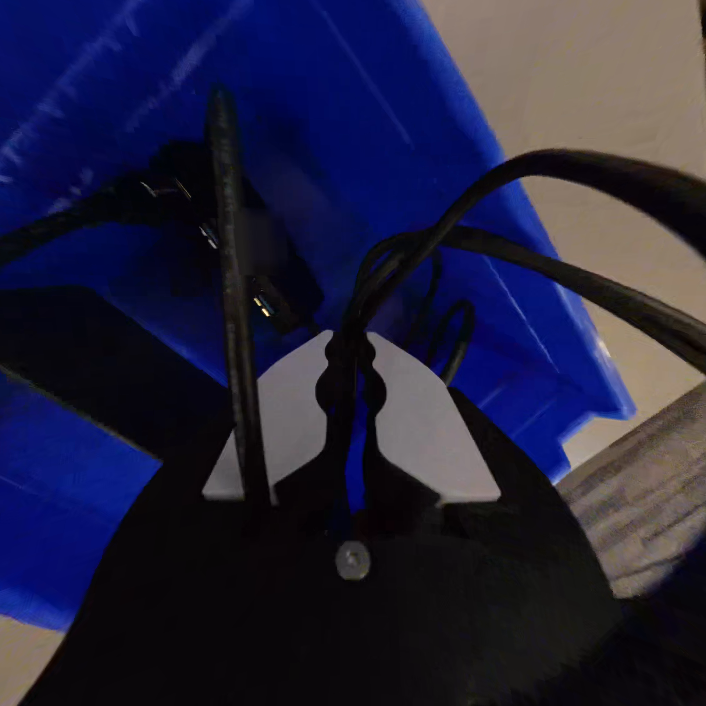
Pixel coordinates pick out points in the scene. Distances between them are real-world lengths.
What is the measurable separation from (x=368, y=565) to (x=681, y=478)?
104.32 inches

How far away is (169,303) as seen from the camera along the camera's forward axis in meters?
0.16

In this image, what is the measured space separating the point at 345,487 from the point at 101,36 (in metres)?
0.18

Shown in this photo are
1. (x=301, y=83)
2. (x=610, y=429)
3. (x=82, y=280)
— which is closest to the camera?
(x=301, y=83)

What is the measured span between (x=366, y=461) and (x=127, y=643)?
0.06 meters

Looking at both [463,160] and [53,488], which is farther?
[53,488]

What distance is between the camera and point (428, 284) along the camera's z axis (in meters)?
0.18

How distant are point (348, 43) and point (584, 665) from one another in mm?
141

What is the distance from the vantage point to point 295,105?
0.426 feet

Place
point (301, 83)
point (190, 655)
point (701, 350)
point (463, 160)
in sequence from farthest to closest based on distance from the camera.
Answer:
point (301, 83) → point (463, 160) → point (701, 350) → point (190, 655)

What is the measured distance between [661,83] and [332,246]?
0.23m

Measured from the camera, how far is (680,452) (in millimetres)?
1649

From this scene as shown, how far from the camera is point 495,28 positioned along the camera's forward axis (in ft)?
0.52

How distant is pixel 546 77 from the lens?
0.17 metres

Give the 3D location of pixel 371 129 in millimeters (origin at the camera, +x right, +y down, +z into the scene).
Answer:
(7, -80, 107)

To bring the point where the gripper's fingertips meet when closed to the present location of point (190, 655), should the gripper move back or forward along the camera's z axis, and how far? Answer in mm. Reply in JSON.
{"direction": "back", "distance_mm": 104}

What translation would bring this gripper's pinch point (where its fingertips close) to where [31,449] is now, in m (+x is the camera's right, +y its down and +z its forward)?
(-0.191, 0.065, 0.031)

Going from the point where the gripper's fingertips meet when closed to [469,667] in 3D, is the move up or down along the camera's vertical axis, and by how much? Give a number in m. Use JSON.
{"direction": "down", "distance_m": 0.050}

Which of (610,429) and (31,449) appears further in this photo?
(610,429)

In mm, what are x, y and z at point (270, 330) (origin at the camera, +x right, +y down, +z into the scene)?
(-49, -14, 177)

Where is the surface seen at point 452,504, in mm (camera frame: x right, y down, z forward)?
(21, 32, 63)

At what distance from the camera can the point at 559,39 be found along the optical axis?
165 mm

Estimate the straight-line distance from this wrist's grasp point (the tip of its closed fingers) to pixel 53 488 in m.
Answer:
0.21

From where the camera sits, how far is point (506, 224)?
0.297 ft

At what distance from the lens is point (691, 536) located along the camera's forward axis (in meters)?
1.99

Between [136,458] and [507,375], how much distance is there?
234mm
